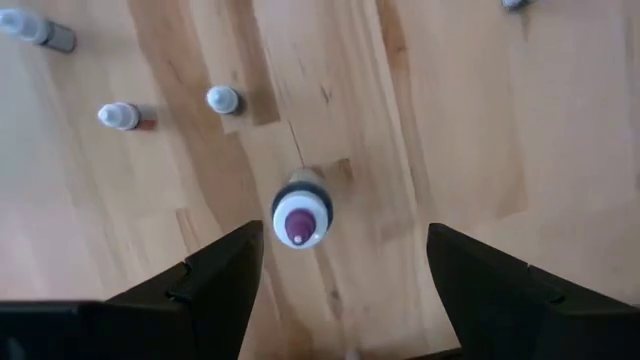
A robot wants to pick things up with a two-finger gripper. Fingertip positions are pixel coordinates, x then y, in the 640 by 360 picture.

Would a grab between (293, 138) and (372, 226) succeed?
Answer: No

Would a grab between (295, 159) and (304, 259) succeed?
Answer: Yes

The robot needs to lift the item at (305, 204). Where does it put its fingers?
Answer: [[301, 167], [301, 252]]

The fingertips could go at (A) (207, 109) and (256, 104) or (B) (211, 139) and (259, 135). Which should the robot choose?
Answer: A

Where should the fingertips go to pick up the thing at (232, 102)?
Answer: [[222, 128], [239, 76]]

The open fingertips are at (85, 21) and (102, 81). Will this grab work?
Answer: No

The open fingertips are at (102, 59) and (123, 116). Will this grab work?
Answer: No

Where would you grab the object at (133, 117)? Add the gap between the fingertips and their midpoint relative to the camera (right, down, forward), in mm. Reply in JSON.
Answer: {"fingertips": [[125, 84], [143, 149]], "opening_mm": 46, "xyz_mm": [-132, -46, 227]}

